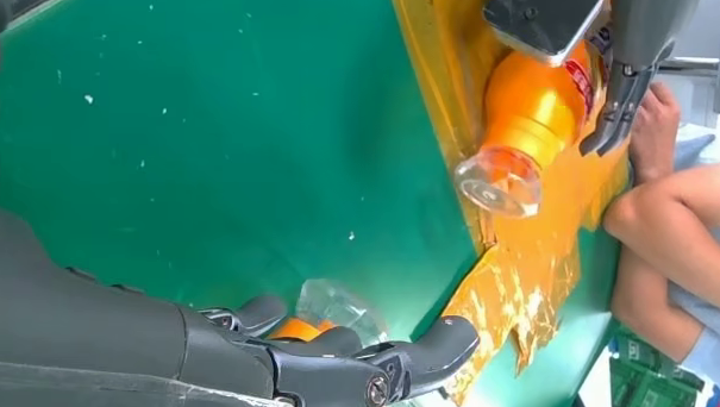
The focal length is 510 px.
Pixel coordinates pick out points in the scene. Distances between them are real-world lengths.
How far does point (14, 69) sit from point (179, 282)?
0.376ft

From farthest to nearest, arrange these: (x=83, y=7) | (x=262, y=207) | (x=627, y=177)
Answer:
1. (x=627, y=177)
2. (x=262, y=207)
3. (x=83, y=7)

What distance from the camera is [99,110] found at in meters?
0.199

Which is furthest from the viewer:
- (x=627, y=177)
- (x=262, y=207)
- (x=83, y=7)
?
(x=627, y=177)

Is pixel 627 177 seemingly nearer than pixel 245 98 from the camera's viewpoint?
No

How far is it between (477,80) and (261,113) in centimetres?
18.6

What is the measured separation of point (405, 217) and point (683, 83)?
3.039ft

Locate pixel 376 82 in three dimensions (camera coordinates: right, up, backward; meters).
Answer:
(0.010, 0.072, -0.305)

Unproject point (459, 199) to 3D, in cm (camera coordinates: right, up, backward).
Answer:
(7.7, 0.3, -40.1)

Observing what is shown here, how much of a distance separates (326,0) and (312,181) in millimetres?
96

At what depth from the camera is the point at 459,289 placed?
431 mm

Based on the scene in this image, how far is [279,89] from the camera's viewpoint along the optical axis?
25.7 centimetres

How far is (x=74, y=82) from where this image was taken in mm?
190

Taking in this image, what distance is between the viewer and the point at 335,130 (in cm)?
29.1

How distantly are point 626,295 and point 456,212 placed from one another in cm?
46.6

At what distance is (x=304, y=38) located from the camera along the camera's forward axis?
0.260 meters

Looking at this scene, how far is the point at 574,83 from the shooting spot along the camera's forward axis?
0.345 m

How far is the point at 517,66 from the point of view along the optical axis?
352 millimetres

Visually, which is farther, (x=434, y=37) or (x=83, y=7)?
(x=434, y=37)

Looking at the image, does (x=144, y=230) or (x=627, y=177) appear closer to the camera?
(x=144, y=230)

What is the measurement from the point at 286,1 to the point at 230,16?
0.032m

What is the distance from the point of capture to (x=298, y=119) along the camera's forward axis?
10.66 inches

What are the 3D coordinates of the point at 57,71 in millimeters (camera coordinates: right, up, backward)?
(-112, 49, -185)
